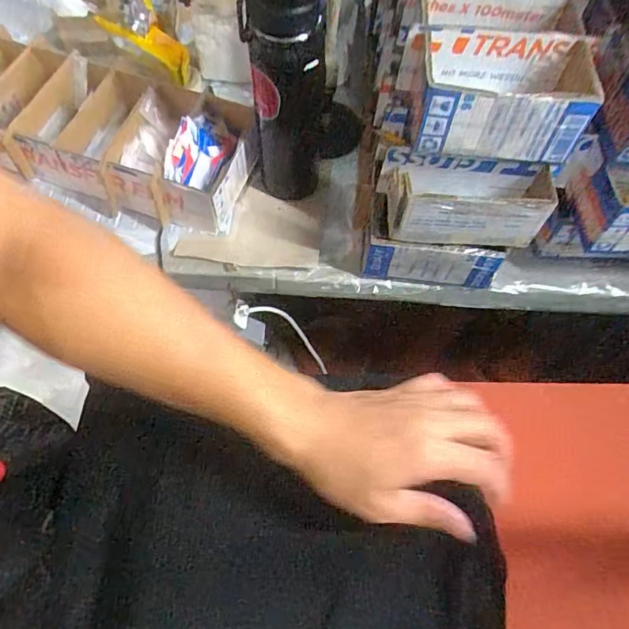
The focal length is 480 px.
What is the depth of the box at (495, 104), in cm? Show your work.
Edges: (410, 96), (604, 96)
True span ≈ 18.6 cm
Span in pixels = 604 - 410 = 194 px
Distance = focal length × true span / span in pixels = 480 × 18.6 / 194 = 46.0 cm
